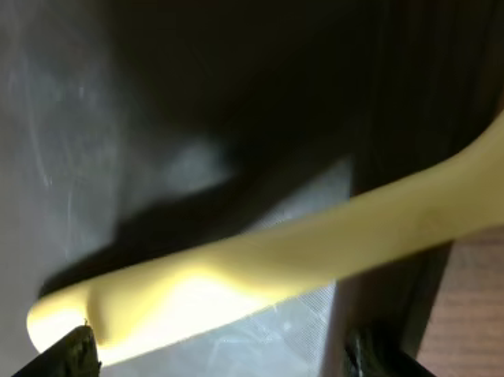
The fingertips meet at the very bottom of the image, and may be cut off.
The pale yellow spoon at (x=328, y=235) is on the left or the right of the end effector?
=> Right.
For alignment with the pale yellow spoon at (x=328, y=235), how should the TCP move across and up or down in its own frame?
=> 23 millimeters to the right, 28 millimeters up.
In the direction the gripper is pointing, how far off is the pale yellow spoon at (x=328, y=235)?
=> 5 millimeters.
